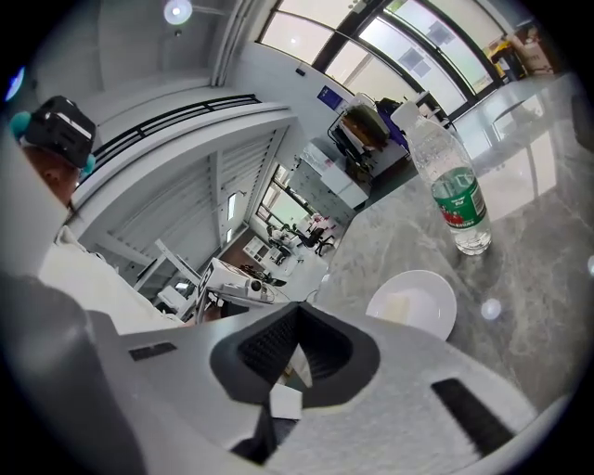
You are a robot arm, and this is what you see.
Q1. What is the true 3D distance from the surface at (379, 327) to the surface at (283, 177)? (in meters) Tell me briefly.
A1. Just about 4.45 metres.

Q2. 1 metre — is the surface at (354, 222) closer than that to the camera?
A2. Yes.

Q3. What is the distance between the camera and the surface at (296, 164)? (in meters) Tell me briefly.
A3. 3.19 metres from the camera.

